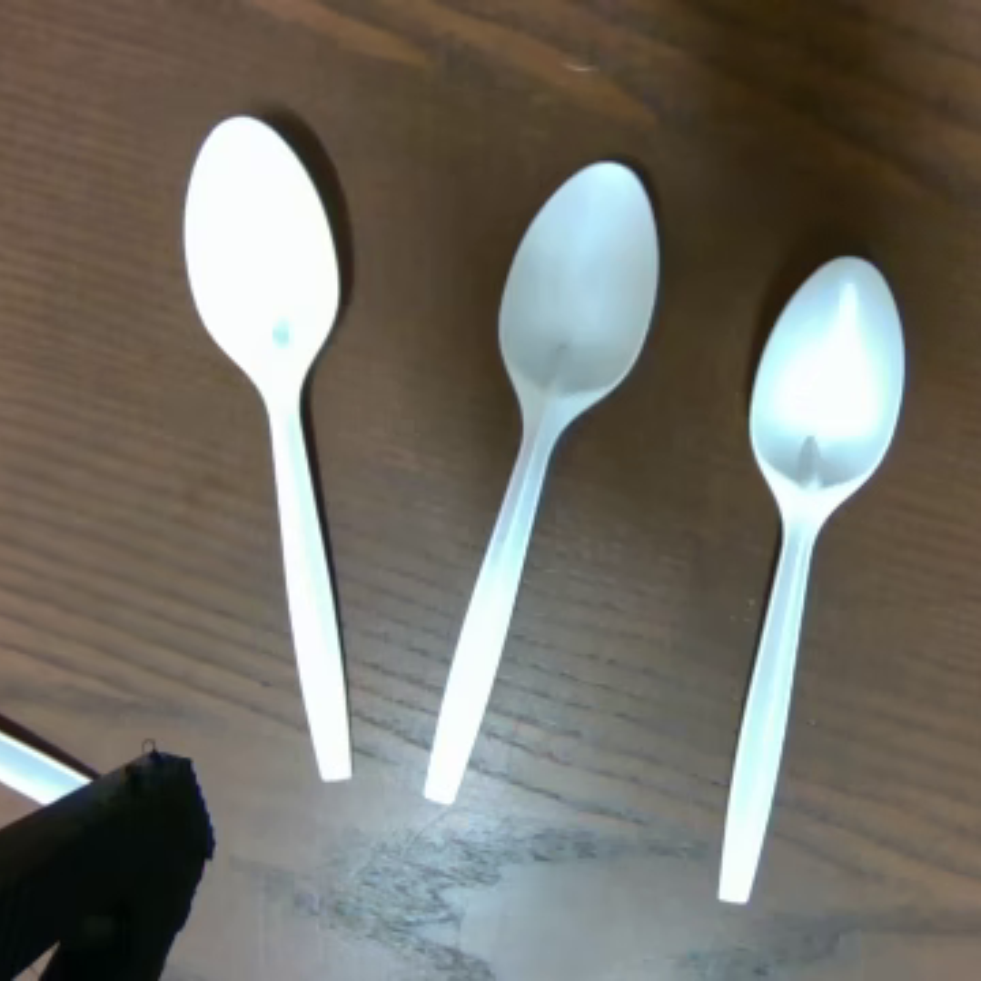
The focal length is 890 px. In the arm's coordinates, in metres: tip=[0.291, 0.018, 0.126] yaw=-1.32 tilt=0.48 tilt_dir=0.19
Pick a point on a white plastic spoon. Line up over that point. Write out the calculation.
White plastic spoon: at (257, 232)
Going straight down, the gripper lands at: (587, 630)
Error right in the picture ≈ -0.084 m
Error up in the picture ≈ 0.101 m
Picture right, in the arm's axes = (cos(yaw), sin(yaw)) = (cos(-1.32), sin(-1.32)) = (0.248, -0.969)
Picture up, in the arm's axes = (-sin(yaw), cos(yaw)) = (0.969, 0.248)
Move = error right × picture right + error up × picture up = -0.084 × (0.248, -0.969) + 0.101 × (0.969, 0.248) = (0.077, 0.106) m
Goal = tip + move = (0.291, 0.018) + (0.077, 0.106) = (0.368, 0.124) m
Distance to move = √(0.077² + 0.106²) = 0.131 m
Lined up before the move (within 0.02 m)? 0.131 ≥ 0.02, so no
